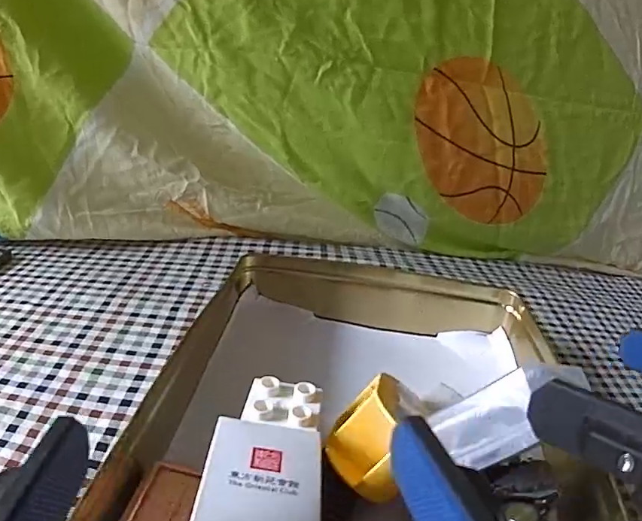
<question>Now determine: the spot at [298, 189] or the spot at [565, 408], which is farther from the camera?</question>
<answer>spot at [298, 189]</answer>
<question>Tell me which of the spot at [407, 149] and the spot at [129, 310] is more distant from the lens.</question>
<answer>spot at [407, 149]</answer>
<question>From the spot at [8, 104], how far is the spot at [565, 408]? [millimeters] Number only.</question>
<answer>473</answer>
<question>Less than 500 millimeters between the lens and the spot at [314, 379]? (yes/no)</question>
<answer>Yes.</answer>
